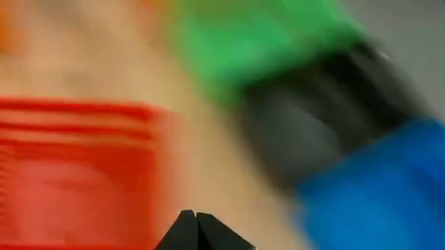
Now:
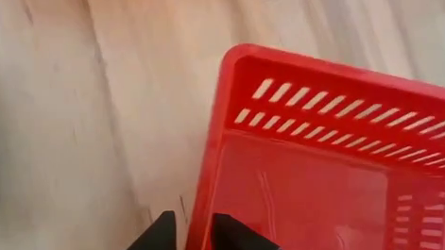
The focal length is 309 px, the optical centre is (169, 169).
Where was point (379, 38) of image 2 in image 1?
[110, 91]
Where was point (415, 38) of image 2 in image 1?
[131, 88]
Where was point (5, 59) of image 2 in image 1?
out of view
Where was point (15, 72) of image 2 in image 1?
out of view
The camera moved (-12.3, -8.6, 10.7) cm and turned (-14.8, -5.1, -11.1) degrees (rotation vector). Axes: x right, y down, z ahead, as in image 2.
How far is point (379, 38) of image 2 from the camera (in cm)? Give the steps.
Match in image 1: (110, 91)
Lens distortion: small
Corrected for the turn = (110, 91) rotated by (14.8, 5.1, 11.1) degrees = (159, -9)
Parallax in x = 159 − 379 = -220 px
Pixels from centre = 159 − 169 = -10 px
Depth = (focal length × move right − pixels from centre × move ahead) / parallax = (309 × (-12.3) − (-10) × 10.7) / (-220) = (-3800.7 − (-107)) / (-220) = -3693.7 / (-220) = 16.8 cm
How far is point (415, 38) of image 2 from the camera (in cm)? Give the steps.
Match in image 1: (131, 88)
Lens distortion: small
Corrected for the turn = (131, 88) rotated by (14.8, 5.1, 11.1) degrees = (182, -9)
Parallax in x = 182 − 415 = -233 px
Pixels from centre = 182 − 169 = 13 px
Depth = (focal length × move right − pixels from centre × move ahead) / parallax = (309 × (-12.3) − 13 × 10.7) / (-233) = (-3800.7 − 139.1) / (-233) = -3939.8 / (-233) = 16.9 cm
